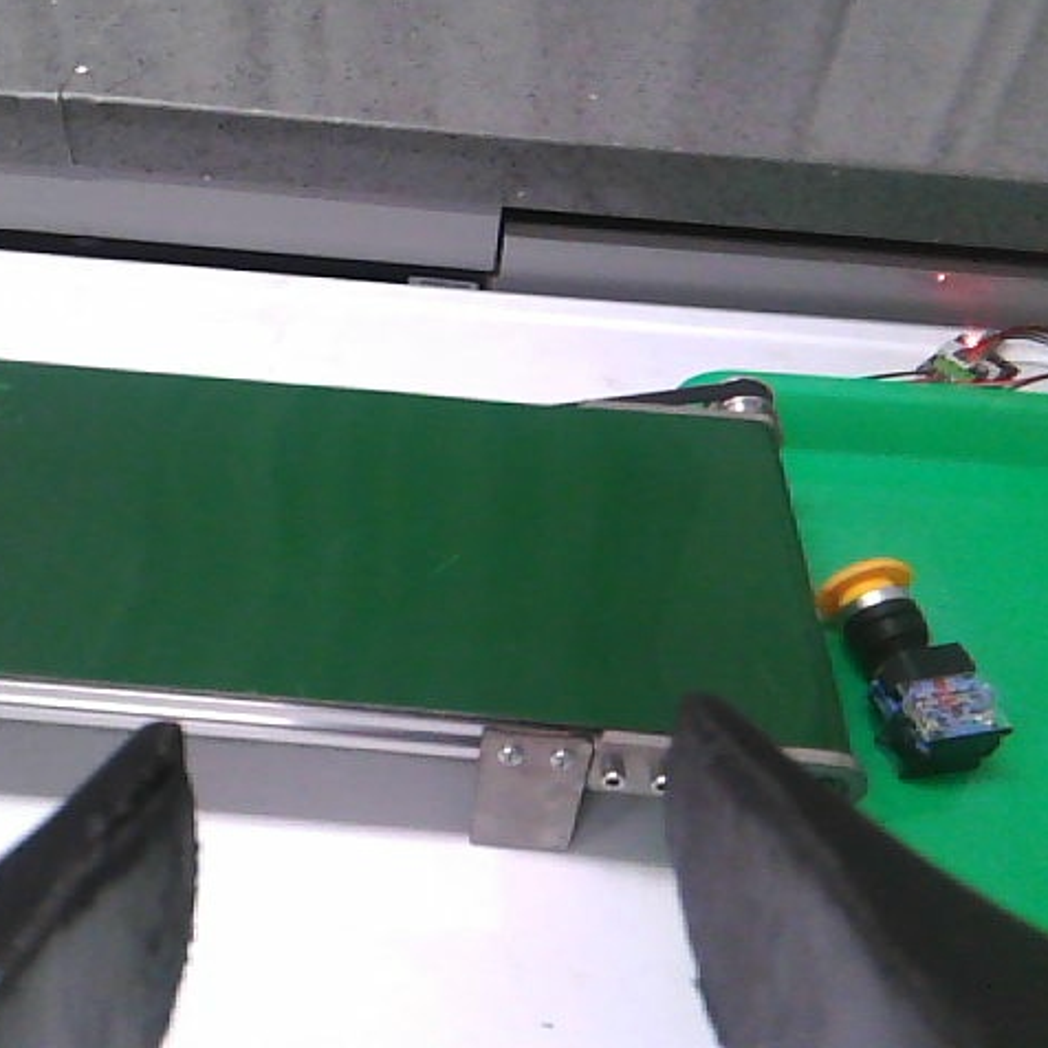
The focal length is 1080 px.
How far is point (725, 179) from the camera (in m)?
0.530
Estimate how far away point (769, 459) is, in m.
0.410
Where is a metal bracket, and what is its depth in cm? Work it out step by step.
Location: (531, 771)
Opposite edges: (478, 783), (581, 794)
Apparent size = sqrt((581 - 478)**2 + (794 - 783)**2) = 104 px
Physical size ~ 3.2 cm
Distance = focal length * physical size / apparent size = 1080 * 3.2 / 104 = 33.2 cm
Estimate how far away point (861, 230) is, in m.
0.543
